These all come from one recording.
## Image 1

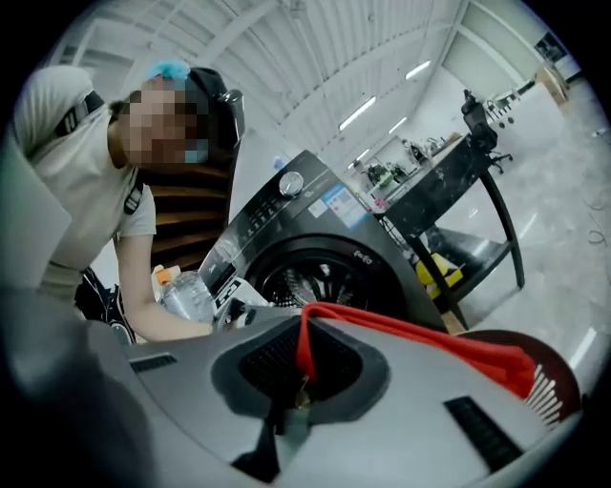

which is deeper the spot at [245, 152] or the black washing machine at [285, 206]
the spot at [245, 152]
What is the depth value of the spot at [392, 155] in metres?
3.61 m
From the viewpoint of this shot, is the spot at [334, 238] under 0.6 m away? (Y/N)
Y
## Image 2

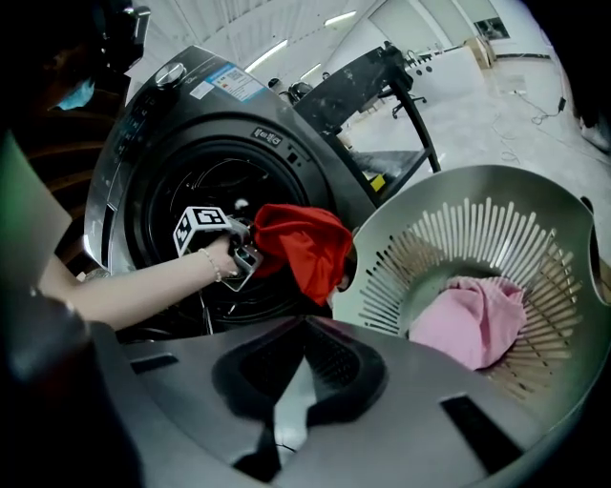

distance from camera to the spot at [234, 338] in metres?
0.07 m
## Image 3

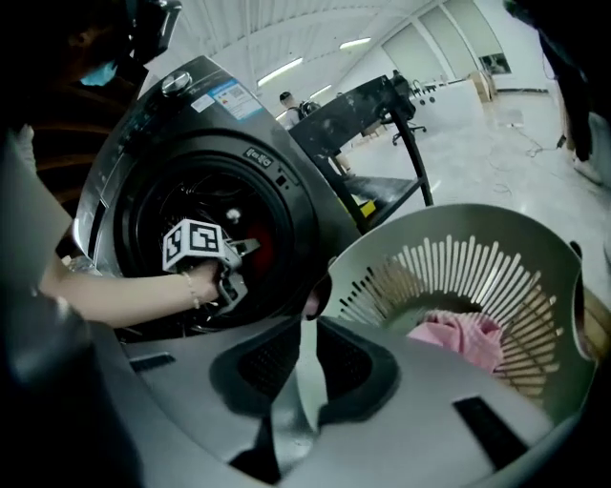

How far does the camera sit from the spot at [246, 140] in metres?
0.23 m
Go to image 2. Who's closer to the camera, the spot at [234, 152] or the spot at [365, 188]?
the spot at [234, 152]
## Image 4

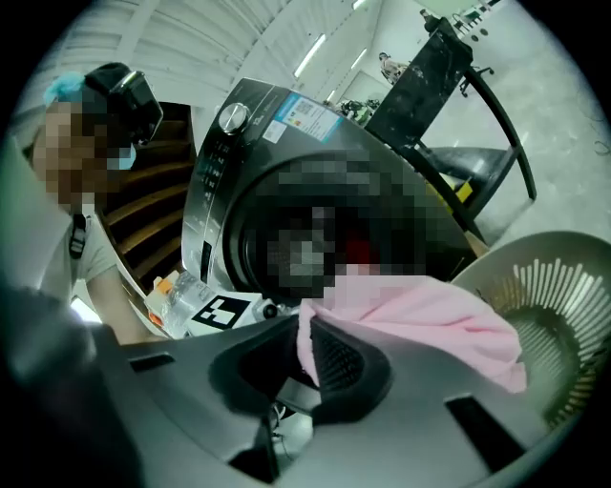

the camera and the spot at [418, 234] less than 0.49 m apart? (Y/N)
Y
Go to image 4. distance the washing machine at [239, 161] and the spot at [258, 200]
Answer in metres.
0.09 m
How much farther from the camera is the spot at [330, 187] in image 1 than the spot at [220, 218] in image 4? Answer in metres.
0.05 m
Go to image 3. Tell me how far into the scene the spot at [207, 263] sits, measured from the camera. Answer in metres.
0.22 m
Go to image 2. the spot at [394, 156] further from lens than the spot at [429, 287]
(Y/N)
Y
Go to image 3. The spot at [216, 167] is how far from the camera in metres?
0.24 m
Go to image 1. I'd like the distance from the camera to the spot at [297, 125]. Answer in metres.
2.04 m
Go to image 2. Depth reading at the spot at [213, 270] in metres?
0.21 m
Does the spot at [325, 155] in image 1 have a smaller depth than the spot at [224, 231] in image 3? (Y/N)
N
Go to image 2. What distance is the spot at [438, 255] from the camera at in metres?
0.29 m
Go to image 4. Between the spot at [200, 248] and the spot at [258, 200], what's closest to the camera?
the spot at [258, 200]
